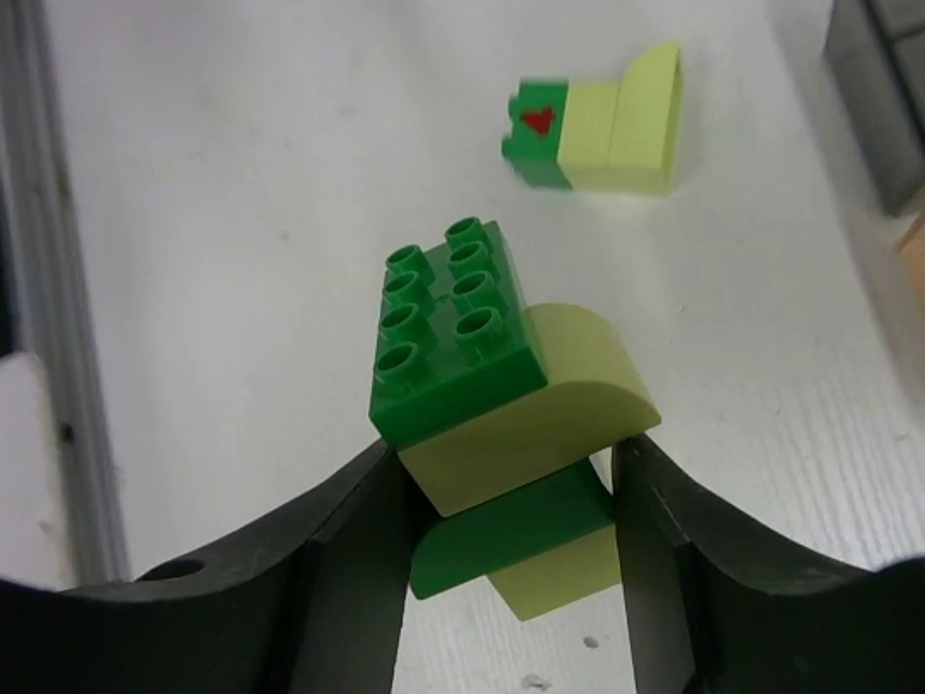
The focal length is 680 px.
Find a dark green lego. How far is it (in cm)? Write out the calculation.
Position in the image: (456, 355)
Opposite edges: (376, 359), (520, 295)
Span in pixels = √((520 - 376)² + (359 - 295)²) = 158 px
Real span ≈ 3.0 cm
Distance from the camera = focal length × real span / span in pixels = 680 × 3.0 / 158 = 12.9 cm
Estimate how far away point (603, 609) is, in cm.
25.6
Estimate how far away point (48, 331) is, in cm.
34.3
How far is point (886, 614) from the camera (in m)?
0.04
